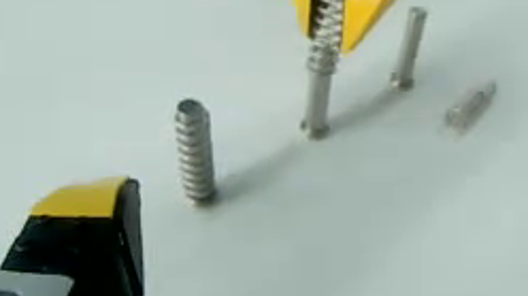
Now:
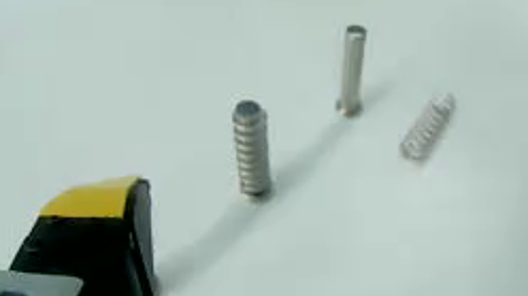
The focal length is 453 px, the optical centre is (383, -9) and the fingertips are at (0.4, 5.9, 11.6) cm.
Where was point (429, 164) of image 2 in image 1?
[467, 137]
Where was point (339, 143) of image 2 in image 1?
[386, 115]
